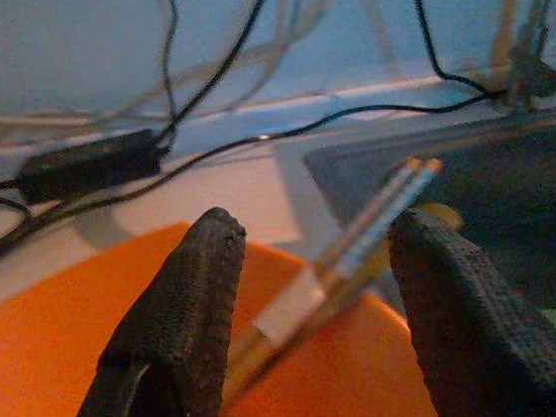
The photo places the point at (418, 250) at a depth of 3.4 in.
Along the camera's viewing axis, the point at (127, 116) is 16.4 in out.
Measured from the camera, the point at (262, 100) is 17.7 in away.
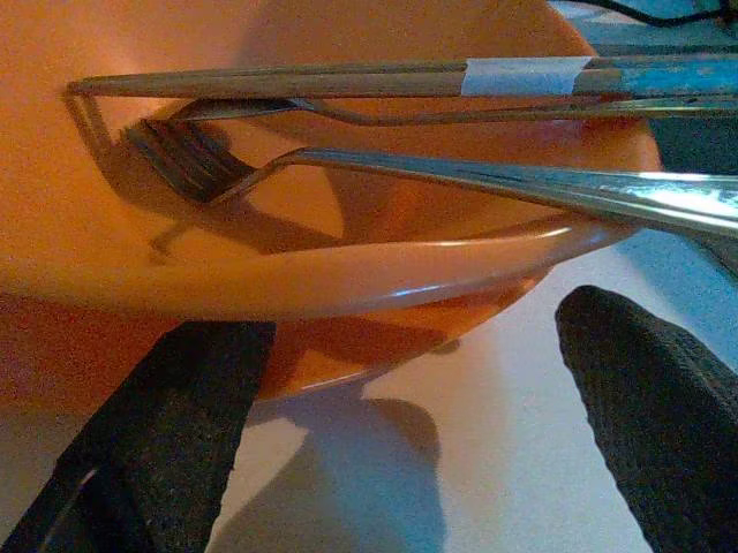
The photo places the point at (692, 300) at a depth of 6.4 in.
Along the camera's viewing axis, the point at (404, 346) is 3.8 in out.
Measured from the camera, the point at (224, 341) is 3.0 in away.
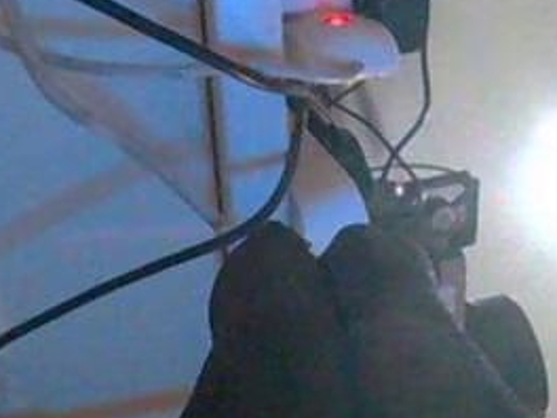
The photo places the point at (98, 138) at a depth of 18.0 in.
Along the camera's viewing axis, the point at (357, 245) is 3.7 in out.
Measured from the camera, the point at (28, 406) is 21.3 in away.
